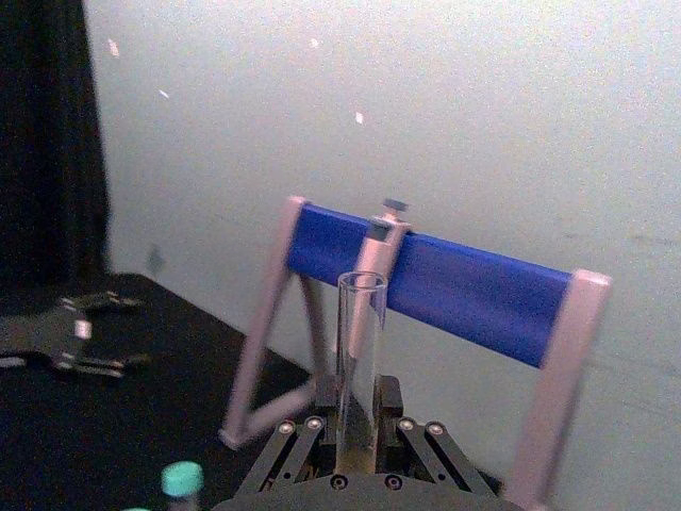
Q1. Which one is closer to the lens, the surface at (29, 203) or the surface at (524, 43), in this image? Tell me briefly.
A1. The surface at (524, 43).

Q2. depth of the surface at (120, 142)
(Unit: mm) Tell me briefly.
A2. About 861 mm from the camera.

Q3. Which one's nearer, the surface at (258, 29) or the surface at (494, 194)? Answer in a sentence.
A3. The surface at (494, 194) sits closer.

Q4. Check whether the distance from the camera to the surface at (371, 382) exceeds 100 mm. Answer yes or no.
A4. Yes

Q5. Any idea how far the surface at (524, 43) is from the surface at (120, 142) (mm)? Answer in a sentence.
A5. The distance is about 790 mm.

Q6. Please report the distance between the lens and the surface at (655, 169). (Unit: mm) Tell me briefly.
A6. Close to 326 mm.

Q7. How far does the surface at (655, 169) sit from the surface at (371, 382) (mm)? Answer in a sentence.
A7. My estimate is 320 mm.

